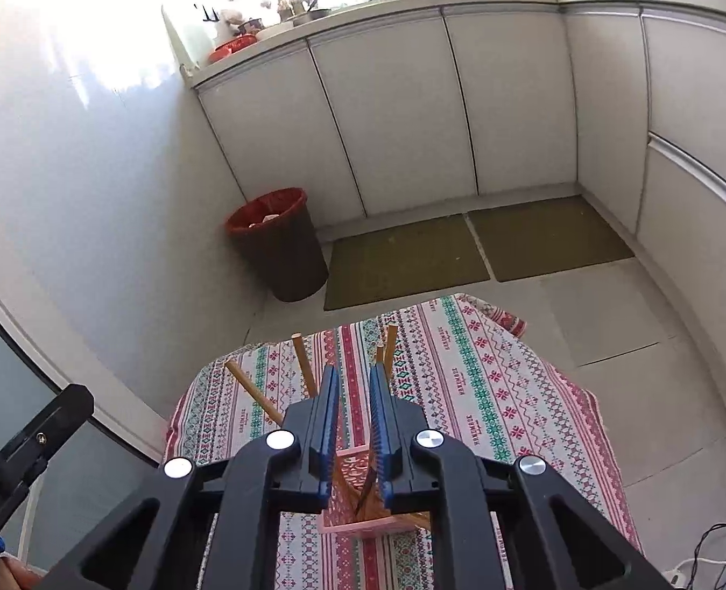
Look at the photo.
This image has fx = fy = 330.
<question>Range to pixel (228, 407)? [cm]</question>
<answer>46.8 cm</answer>
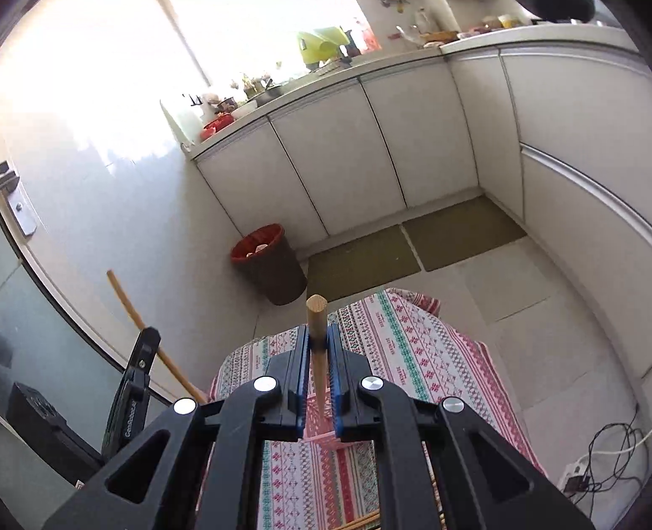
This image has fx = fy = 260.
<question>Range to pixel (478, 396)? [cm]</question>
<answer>32.8 cm</answer>
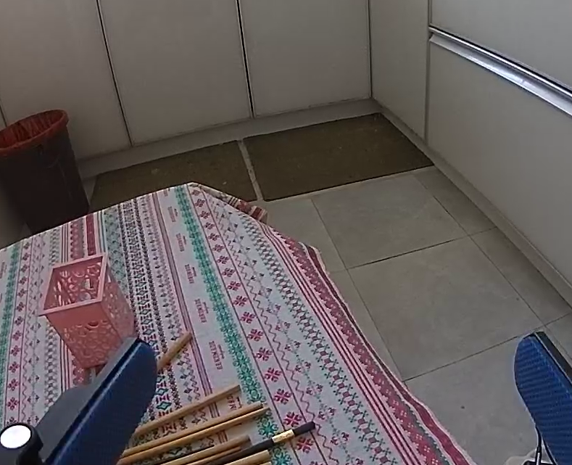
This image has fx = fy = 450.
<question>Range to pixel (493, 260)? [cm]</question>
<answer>88.1 cm</answer>
